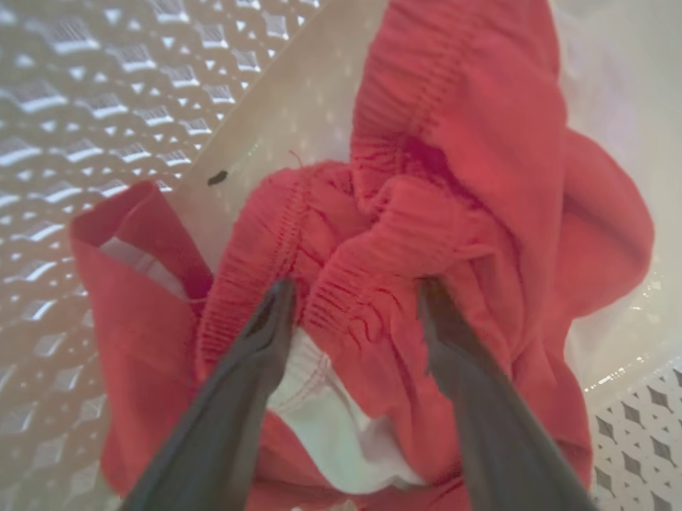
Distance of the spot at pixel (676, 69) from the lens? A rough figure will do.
About 104mm
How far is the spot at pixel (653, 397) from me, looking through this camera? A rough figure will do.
About 136mm
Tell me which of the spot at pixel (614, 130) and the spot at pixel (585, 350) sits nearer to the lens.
The spot at pixel (614, 130)
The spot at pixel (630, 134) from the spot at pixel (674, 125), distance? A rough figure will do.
About 15mm
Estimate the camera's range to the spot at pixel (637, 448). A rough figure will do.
About 130mm
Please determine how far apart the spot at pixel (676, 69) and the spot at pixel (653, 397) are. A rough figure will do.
About 130mm
